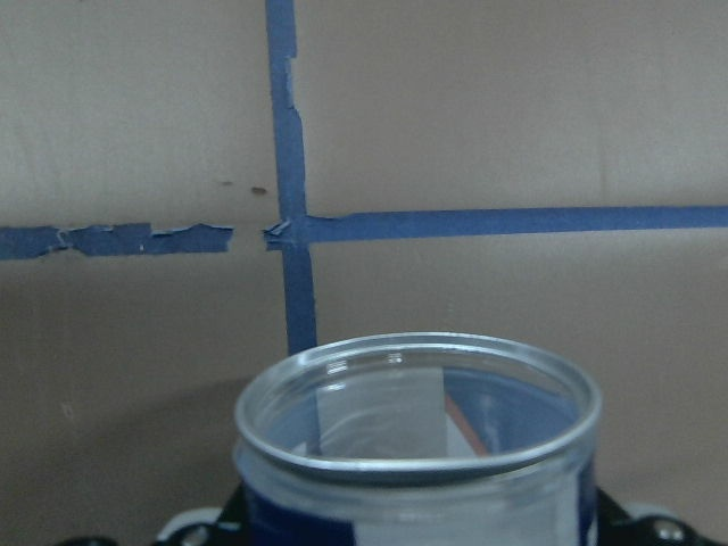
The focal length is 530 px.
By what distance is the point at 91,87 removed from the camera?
168mm

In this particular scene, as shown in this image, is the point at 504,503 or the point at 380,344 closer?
the point at 504,503

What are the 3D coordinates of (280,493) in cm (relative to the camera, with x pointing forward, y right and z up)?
(11.8, -2.0, -5.0)

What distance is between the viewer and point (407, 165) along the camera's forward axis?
198mm

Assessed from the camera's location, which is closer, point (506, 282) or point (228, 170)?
point (228, 170)

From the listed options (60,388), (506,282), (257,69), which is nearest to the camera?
(60,388)

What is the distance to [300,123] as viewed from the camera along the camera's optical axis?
0.19 metres

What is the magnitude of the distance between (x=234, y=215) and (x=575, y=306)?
0.14 metres

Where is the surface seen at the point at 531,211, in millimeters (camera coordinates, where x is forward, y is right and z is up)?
(212, 65, 24)

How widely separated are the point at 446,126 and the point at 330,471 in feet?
0.45

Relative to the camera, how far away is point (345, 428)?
0.17 metres

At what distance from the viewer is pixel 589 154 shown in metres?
0.22

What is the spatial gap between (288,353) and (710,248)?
0.638ft

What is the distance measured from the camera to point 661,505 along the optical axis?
0.22 metres

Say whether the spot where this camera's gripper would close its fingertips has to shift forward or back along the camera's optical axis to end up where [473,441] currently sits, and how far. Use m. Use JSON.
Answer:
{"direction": "forward", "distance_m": 0.021}

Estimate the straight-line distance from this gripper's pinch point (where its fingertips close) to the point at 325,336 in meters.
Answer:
0.05

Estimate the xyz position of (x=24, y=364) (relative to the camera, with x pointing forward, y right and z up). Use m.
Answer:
(0.157, -0.104, -0.029)

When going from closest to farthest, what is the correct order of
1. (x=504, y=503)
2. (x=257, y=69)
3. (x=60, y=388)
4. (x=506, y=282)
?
(x=504, y=503), (x=60, y=388), (x=257, y=69), (x=506, y=282)

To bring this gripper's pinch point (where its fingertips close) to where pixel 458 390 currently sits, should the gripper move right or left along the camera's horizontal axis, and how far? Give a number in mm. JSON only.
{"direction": "right", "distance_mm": 20}

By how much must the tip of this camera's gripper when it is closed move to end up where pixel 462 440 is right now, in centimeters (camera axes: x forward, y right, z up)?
(2.2, 2.1, 0.1)

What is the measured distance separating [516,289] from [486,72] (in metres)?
0.09

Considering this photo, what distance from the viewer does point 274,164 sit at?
0.602ft

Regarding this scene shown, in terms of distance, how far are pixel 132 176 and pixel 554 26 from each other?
0.586 feet

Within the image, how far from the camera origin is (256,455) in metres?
0.13

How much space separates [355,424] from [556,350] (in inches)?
3.48

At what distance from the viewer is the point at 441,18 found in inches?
8.14

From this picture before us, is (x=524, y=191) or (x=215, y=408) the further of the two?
(x=524, y=191)
